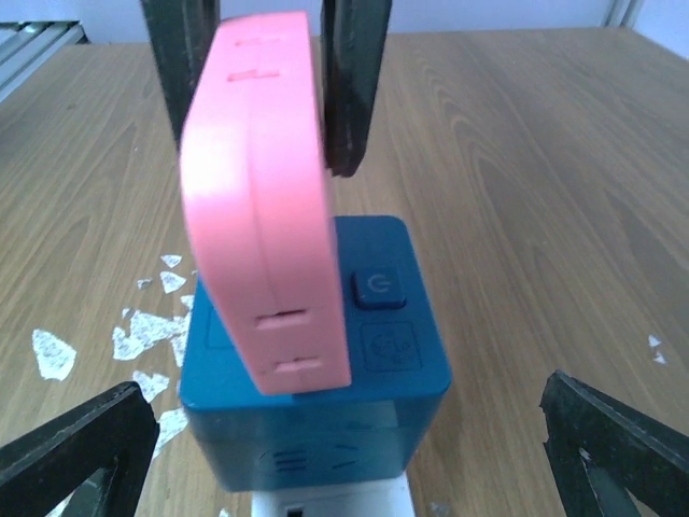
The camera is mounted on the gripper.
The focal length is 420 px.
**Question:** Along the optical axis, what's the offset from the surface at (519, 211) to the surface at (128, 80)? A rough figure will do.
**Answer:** 148mm

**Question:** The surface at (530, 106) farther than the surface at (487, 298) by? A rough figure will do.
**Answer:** 159mm

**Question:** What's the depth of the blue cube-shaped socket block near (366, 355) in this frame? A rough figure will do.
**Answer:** 95mm

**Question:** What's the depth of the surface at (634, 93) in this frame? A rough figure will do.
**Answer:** 401mm

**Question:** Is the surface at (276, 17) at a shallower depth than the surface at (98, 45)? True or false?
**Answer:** true

